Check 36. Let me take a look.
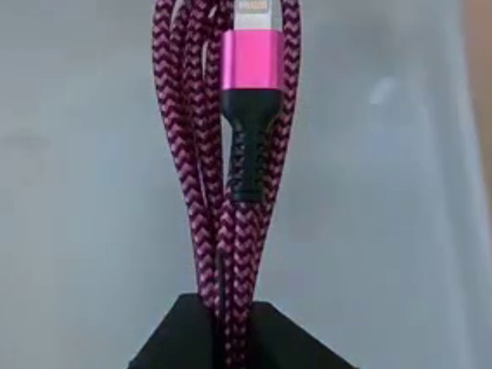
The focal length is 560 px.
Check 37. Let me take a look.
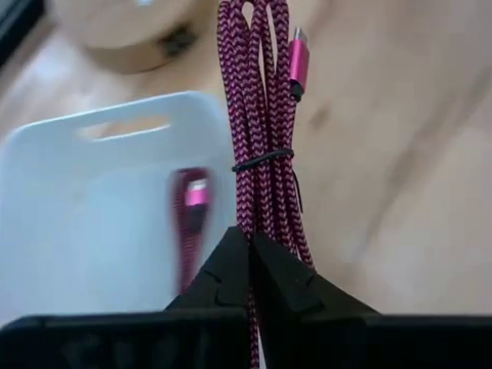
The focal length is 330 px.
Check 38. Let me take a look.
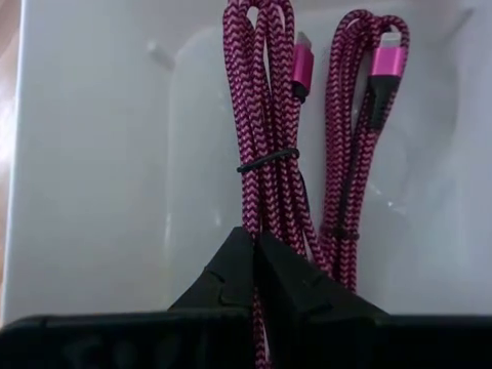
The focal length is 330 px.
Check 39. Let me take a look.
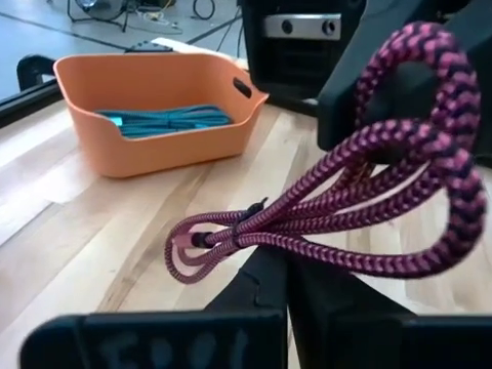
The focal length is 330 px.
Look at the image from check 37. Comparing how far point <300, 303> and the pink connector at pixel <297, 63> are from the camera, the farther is the pink connector at pixel <297, 63>.
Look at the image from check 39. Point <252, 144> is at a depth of 0.429m.
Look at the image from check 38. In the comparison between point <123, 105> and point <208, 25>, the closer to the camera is point <123, 105>.
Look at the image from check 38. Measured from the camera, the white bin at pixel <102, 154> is 0.117m away.
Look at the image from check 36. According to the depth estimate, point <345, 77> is 0.167m from the camera.
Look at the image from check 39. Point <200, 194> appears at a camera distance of 0.337m.
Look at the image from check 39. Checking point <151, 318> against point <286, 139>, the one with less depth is point <151, 318>.
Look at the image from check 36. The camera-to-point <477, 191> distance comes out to 0.155m.
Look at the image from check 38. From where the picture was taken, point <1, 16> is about 0.200m away.
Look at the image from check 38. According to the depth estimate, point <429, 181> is 0.134m from the camera.
